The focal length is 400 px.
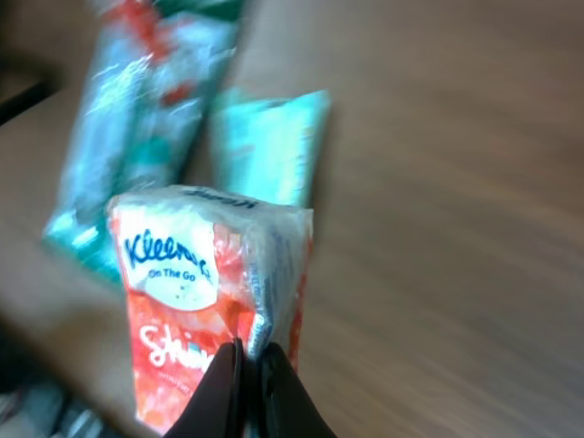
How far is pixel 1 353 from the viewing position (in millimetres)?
380

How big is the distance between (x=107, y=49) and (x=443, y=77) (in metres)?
0.332

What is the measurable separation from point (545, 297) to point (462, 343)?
60mm

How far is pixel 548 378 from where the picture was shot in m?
0.271

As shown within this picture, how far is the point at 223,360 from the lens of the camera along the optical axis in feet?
0.260

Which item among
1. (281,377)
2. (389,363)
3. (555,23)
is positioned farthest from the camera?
(389,363)

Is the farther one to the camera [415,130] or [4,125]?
[4,125]

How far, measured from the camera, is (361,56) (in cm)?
30.6

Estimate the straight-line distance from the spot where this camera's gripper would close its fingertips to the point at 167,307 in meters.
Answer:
0.028

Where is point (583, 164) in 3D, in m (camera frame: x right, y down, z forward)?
(0.178, -0.033, 0.261)

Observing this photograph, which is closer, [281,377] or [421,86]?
[281,377]

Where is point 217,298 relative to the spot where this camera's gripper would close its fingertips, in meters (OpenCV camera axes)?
(-0.008, -0.015, 0.001)

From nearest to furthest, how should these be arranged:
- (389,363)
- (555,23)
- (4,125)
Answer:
1. (555,23)
2. (389,363)
3. (4,125)

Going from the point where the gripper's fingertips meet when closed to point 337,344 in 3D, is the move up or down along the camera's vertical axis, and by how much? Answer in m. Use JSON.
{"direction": "down", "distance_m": 0.066}

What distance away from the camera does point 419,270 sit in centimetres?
29.7

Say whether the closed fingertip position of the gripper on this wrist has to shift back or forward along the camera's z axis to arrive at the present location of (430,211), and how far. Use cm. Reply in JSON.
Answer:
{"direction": "forward", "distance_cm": 19.9}

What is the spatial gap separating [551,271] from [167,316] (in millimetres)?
258

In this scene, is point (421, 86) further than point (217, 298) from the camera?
Yes

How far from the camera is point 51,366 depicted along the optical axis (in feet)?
1.363

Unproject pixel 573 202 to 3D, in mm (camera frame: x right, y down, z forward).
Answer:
(174, -10, 263)

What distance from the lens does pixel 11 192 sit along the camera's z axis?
1.544 feet

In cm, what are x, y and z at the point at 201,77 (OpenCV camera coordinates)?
(-8.1, -12.5, 34.2)

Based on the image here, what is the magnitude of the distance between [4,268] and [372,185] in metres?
0.477

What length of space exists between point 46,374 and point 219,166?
0.299 m

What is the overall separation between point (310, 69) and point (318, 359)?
0.775ft

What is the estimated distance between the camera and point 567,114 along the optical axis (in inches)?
10.33

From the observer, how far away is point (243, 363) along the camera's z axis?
0.283ft
